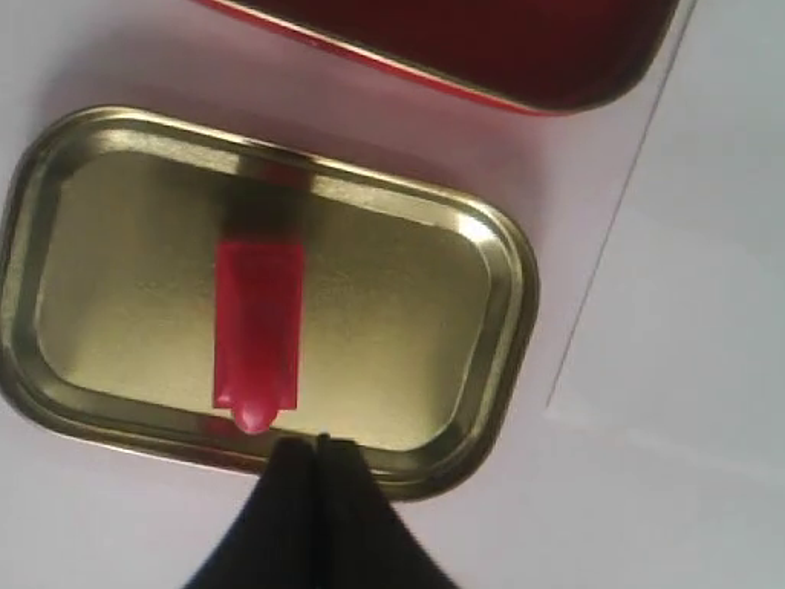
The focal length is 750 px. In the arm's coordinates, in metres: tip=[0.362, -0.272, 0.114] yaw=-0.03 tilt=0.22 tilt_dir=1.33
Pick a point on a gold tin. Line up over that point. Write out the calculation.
Gold tin: pixel (420, 292)
Spot straight below the gripper: (299, 400)
Gap right in the image ≈ 0.034 m
Gap up in the image ≈ 0.019 m
Image right, in the arm's axes = (cos(yaw), sin(yaw)) = (cos(-0.03), sin(-0.03)) = (1.000, -0.030)
Image up, in the arm's axes = (-sin(yaw), cos(yaw)) = (0.030, 1.000)
Move = gap right * image right + gap up * image up = 0.034 * (1.000, -0.030) + 0.019 * (0.030, 1.000) = (0.035, 0.018) m
New position = tip + move = (0.362, -0.272) + (0.035, 0.018) = (0.397, -0.254) m
Length of the move = sqrt(0.035^2 + 0.018^2) = 0.039 m
Already lined up (within 0.02 m)? 0.039 >= 0.02, so no
